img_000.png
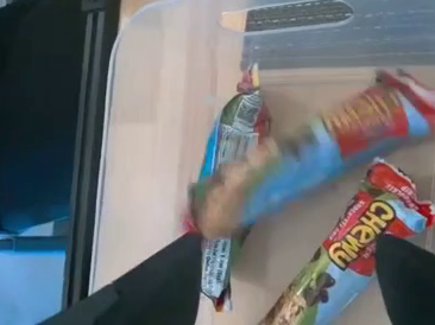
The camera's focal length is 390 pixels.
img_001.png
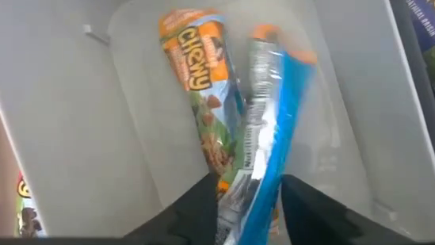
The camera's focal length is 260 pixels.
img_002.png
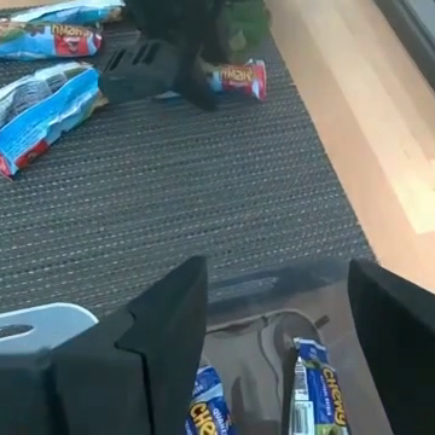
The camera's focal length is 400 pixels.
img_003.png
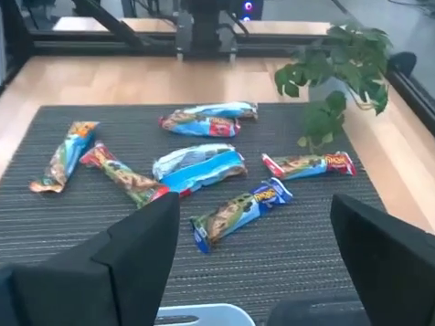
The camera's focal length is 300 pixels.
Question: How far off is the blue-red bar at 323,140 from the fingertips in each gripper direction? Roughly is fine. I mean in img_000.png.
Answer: Right by 2 cm / up by 2 cm / forward by 7 cm.

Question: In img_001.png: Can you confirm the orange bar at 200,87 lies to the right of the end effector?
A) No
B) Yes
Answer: A

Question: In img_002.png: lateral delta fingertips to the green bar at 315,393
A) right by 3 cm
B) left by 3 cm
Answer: A

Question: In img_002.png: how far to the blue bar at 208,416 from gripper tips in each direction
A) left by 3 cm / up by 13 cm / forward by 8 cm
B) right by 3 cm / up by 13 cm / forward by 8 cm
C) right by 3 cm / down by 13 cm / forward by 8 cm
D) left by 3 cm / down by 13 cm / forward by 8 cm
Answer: D

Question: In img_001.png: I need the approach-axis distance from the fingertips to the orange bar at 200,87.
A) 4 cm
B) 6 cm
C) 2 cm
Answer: A

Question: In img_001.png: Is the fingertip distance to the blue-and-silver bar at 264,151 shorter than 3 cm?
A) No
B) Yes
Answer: B

